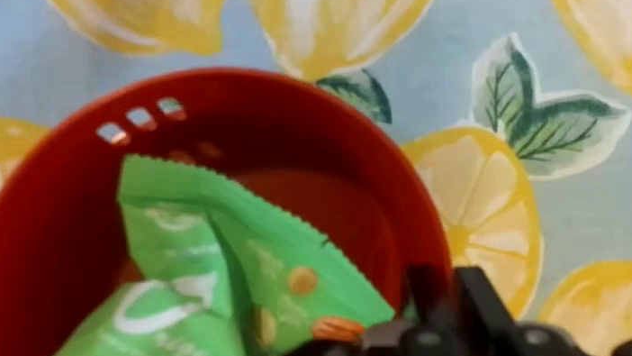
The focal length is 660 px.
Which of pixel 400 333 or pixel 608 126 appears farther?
pixel 608 126

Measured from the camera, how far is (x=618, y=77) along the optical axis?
243 millimetres

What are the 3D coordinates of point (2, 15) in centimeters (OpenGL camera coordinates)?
(-10.7, 5.5, -23.3)

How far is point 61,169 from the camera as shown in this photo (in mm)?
176

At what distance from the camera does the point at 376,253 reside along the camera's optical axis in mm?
209

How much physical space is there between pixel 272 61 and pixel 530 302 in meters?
0.12

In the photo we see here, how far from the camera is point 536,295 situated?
23.1 centimetres

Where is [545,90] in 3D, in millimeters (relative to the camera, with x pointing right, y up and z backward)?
(83, 31, -241)

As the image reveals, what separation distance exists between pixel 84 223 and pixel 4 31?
85mm

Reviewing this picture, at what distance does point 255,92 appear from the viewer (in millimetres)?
182

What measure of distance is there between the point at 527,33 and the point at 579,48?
0.066 feet

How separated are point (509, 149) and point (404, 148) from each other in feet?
0.12

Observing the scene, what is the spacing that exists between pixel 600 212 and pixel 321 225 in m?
0.10

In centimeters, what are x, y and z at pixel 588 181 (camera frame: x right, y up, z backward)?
(9.8, -0.1, -23.7)

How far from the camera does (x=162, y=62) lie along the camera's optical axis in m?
0.23

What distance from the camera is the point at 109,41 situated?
23.4 centimetres

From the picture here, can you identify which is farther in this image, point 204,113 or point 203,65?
point 203,65

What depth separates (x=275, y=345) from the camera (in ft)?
0.54

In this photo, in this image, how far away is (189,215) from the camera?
17.5 centimetres

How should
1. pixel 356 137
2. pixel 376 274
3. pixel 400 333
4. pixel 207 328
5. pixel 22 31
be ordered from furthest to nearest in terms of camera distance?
pixel 22 31, pixel 376 274, pixel 356 137, pixel 207 328, pixel 400 333

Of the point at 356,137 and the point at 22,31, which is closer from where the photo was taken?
the point at 356,137

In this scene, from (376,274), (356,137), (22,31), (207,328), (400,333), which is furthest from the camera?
(22,31)
